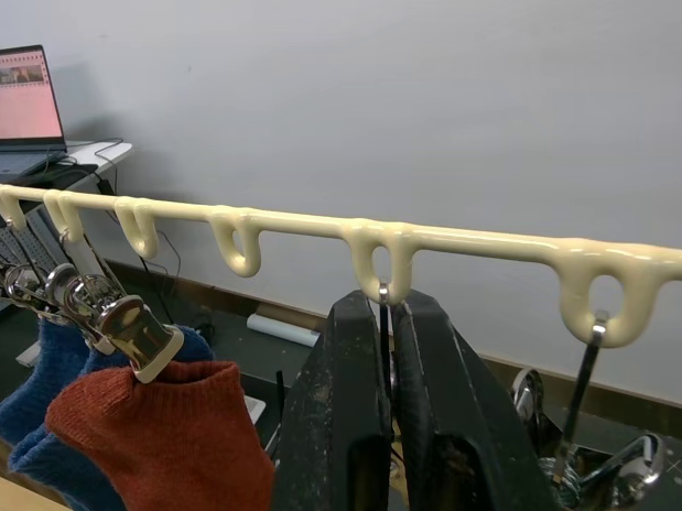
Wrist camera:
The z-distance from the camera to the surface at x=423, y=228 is 84mm.
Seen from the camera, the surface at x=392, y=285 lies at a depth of 89mm.
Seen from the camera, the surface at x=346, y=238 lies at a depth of 90mm.
